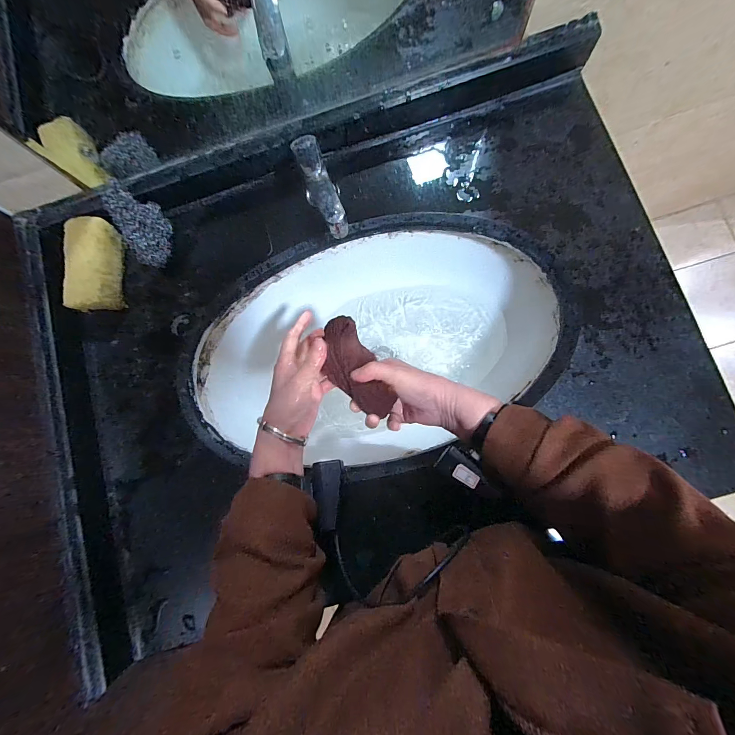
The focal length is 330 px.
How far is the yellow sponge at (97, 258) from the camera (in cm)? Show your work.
Opposite edges: (92, 216), (93, 311)
Physical size: about 12.9 cm
Size in pixels = sqrt((93 - 92)^2 + (311 - 216)^2) = 95 px
Depth = focal length * physical size / size in pixels = 330 * 12.9 / 95 = 44.8 cm
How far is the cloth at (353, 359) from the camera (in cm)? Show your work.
Opposite edges: (328, 321), (386, 417)
Physical size: about 13.0 cm
Size in pixels = sqrt((386 - 328)^2 + (417 - 321)^2) = 112 px
Depth = focal length * physical size / size in pixels = 330 * 13.0 / 112 = 38.3 cm
